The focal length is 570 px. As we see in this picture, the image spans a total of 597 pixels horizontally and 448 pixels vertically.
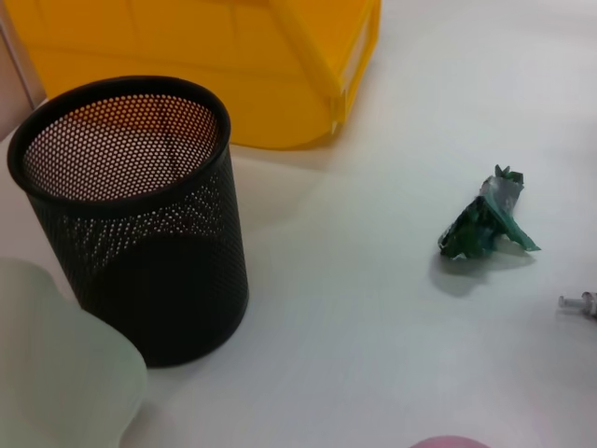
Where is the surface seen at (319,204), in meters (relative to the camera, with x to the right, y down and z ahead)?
(0.016, -0.013, 0.337)

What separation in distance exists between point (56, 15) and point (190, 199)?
0.658ft

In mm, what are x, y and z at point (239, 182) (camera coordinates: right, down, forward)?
(-33, -27, 353)

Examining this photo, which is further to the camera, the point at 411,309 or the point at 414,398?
the point at 411,309

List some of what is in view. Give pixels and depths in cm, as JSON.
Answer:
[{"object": "pen holder", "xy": [141, 215], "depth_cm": 19.5}, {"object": "yellow trash can", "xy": [233, 66], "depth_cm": 32.6}]

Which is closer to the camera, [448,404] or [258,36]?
[448,404]

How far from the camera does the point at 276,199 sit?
34.1 cm

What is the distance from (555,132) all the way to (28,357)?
1.106 feet

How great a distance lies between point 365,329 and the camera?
27.4 cm

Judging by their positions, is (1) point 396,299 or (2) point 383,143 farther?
(2) point 383,143

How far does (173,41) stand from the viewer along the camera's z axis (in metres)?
0.324

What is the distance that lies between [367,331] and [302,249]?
0.205 ft

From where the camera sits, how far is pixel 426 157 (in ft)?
1.198

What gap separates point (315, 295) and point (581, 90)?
267 mm

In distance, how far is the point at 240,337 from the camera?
0.273 m

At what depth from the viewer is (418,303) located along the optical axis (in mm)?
284

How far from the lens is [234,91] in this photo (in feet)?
1.115

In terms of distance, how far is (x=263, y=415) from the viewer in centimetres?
24.5
